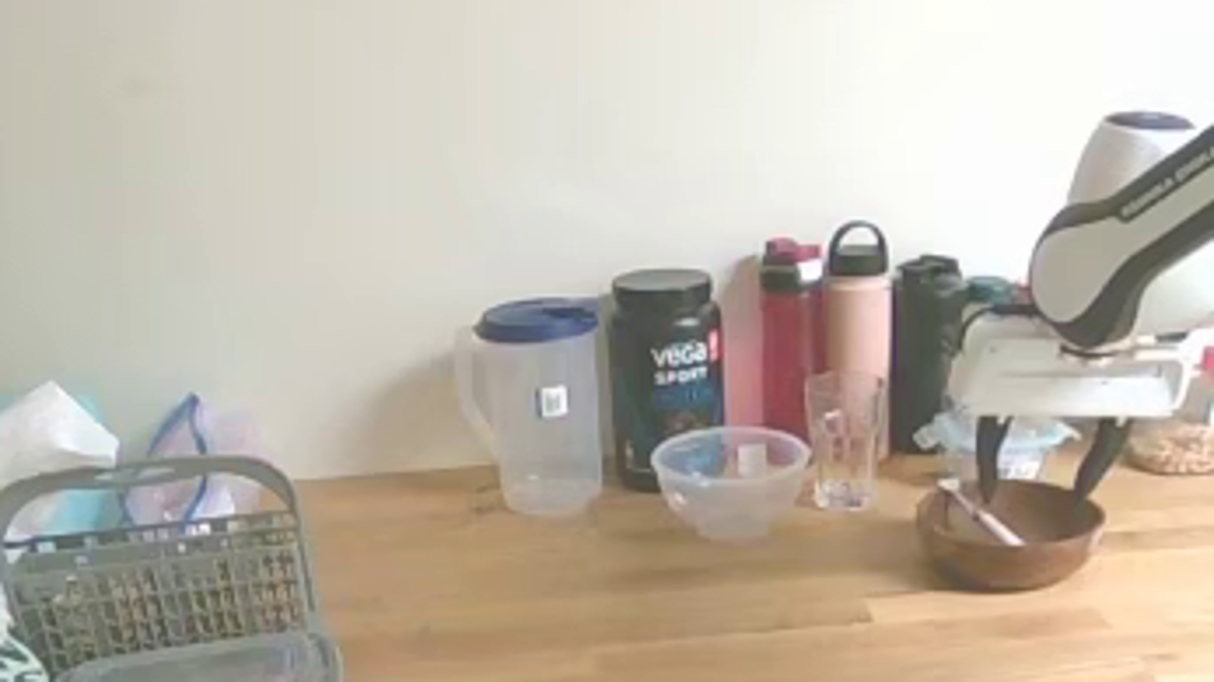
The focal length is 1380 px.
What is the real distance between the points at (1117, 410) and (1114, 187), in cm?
21.5
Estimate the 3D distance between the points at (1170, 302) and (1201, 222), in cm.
10.0
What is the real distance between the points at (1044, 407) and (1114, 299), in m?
0.229
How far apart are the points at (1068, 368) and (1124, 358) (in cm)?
4.6
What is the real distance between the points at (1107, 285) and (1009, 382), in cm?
21.2
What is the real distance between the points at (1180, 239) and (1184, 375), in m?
0.293
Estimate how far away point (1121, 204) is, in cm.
91.0
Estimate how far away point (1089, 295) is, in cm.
94.0
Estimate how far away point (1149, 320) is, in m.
0.959
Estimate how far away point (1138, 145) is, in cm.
100.3
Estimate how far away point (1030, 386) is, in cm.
113.9
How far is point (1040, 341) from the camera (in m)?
1.114
